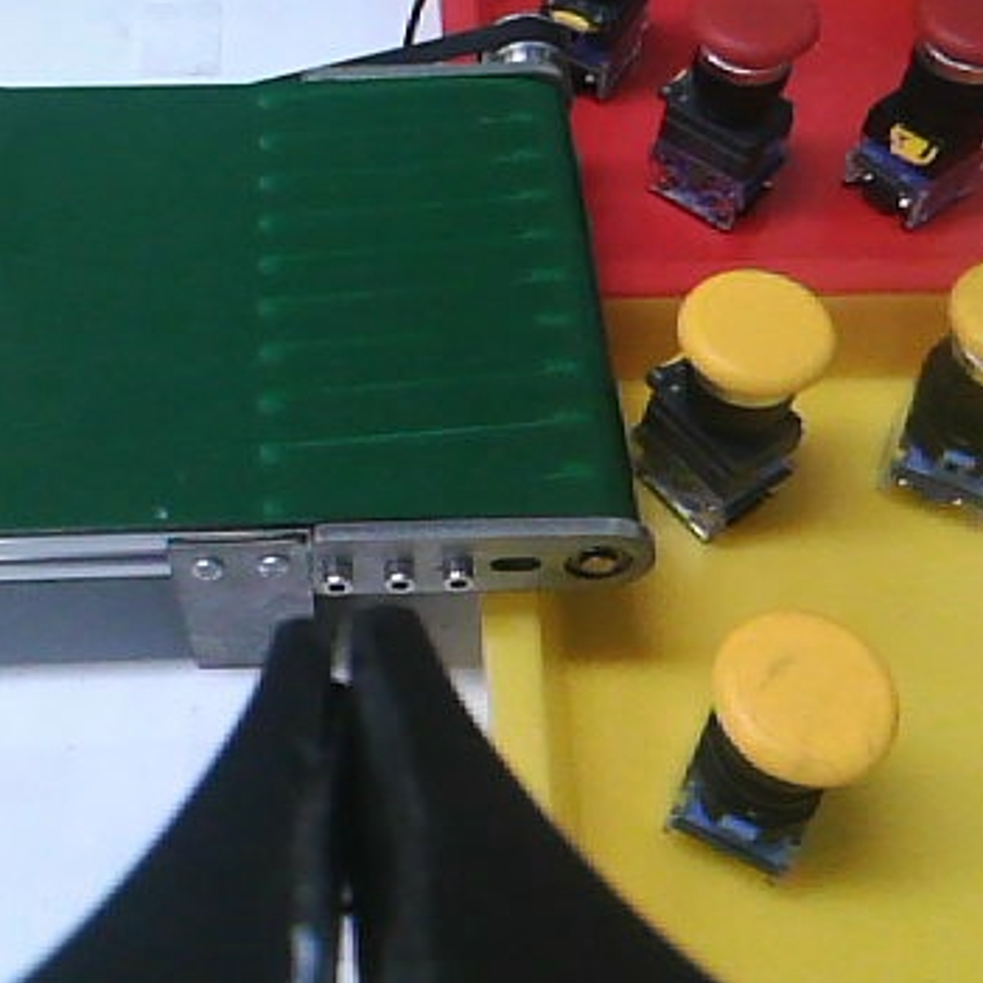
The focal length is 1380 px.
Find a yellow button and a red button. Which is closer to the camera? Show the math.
Yellow button: at (805, 698), depth: about 28.6 cm
Red button: at (978, 21), depth: about 40.4 cm
Depths: 28.6 < 40.4
Closer: yellow button
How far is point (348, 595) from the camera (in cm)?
34.4
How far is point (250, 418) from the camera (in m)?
0.34
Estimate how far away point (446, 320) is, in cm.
35.3
